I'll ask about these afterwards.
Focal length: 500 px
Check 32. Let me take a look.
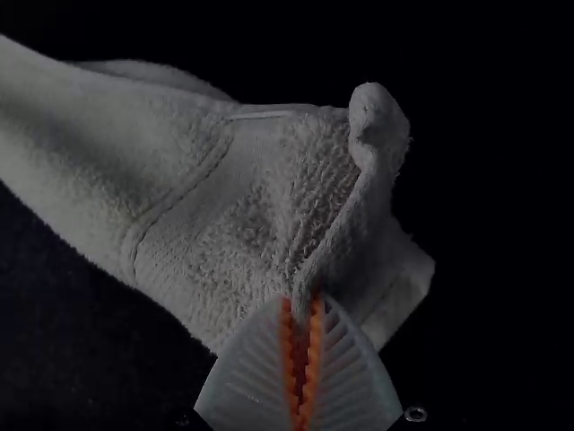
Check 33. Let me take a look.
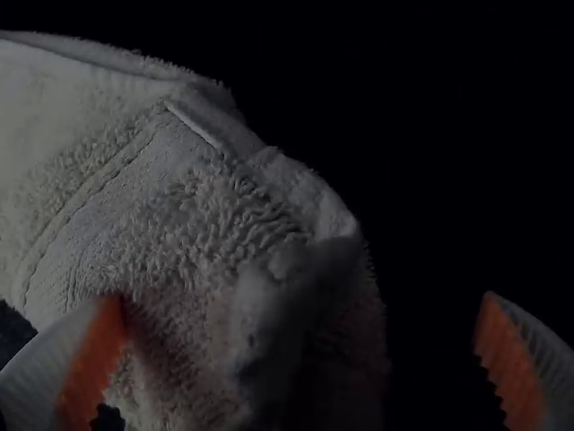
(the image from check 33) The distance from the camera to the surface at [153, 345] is 5in.
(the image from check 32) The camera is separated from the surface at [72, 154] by 7in.
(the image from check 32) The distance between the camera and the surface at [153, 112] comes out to 7in.
